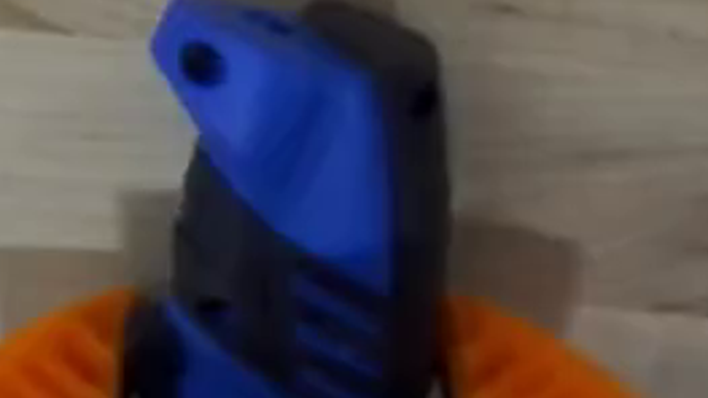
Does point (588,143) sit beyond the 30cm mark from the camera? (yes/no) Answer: No
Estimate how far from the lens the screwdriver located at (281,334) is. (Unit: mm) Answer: 177mm
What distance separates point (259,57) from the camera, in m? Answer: 0.166m
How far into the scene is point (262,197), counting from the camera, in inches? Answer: 6.7in
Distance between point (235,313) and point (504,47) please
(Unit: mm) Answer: 70mm
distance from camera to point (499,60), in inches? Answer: 7.5in
